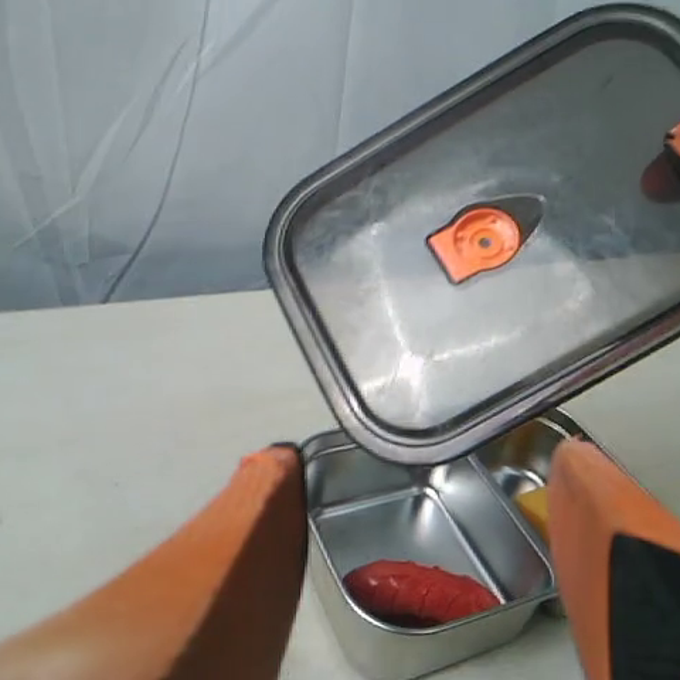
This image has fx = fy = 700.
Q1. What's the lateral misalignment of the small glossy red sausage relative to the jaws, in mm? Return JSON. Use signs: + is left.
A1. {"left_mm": 10}

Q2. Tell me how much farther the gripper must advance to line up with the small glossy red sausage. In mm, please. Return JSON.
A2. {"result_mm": 204}

